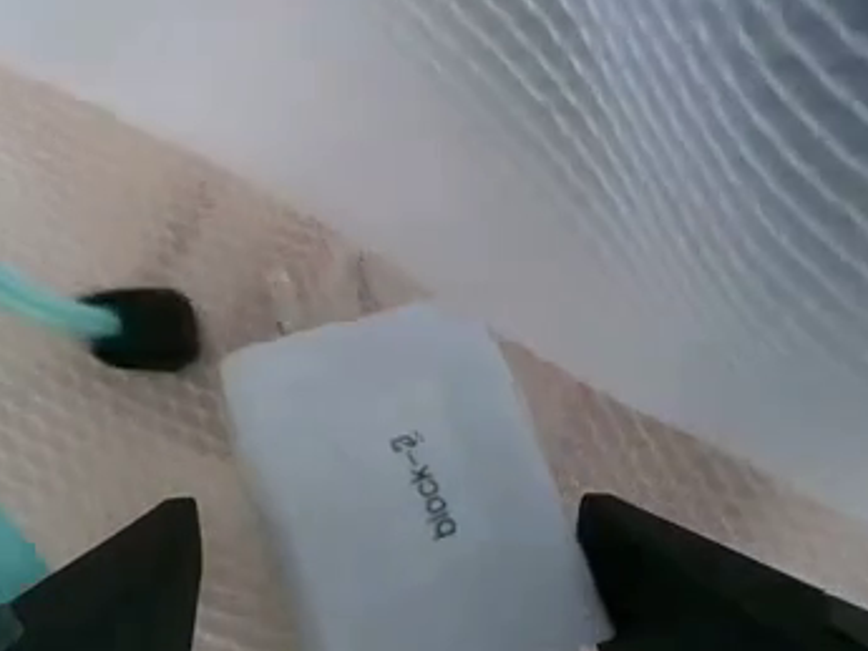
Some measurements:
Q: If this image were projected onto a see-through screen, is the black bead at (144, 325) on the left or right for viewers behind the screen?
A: right
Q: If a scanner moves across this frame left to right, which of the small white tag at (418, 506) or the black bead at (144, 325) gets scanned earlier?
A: the black bead
